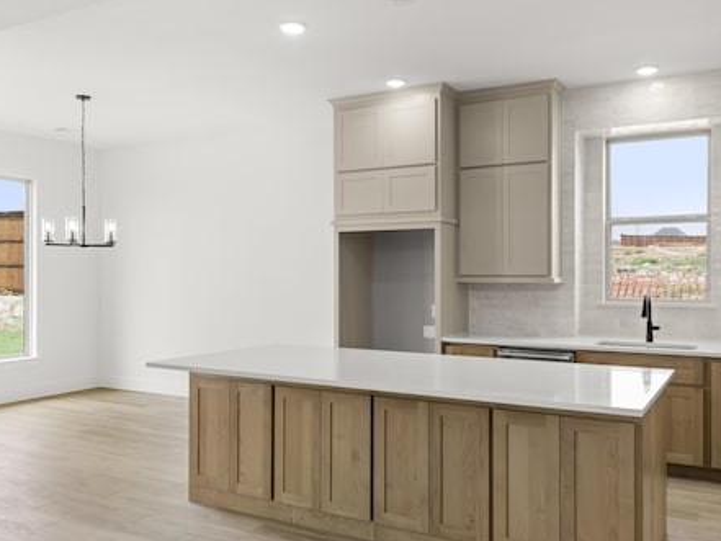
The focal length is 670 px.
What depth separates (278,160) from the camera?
21.8 ft

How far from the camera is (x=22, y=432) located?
5721 mm

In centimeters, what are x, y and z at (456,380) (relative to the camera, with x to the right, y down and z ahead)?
(44, 50, 306)

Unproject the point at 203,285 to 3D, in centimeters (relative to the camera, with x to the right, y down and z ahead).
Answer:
(-167, 15, 718)

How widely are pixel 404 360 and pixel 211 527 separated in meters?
1.33

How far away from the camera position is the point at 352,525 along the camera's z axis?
10.9 ft

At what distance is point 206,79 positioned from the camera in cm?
508

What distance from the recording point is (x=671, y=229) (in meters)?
5.10

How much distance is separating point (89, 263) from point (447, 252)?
180 inches

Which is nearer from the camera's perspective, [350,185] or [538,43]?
[538,43]

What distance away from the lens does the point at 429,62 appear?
4570 mm

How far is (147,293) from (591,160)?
4.92 metres

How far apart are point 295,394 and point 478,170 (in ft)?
8.63

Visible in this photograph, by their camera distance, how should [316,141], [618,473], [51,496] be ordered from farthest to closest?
[316,141] > [51,496] > [618,473]

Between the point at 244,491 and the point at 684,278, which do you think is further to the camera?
the point at 684,278

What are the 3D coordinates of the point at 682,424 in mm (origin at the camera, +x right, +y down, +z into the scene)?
(2113, 1006, 4343)

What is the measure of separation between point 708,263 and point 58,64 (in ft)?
16.3

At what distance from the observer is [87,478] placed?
442 centimetres

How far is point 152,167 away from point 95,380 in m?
2.56

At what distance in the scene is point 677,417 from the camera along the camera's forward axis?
14.3ft

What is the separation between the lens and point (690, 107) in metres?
4.73

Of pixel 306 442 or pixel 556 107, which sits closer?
pixel 306 442

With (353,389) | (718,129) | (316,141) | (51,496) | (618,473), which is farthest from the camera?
(316,141)
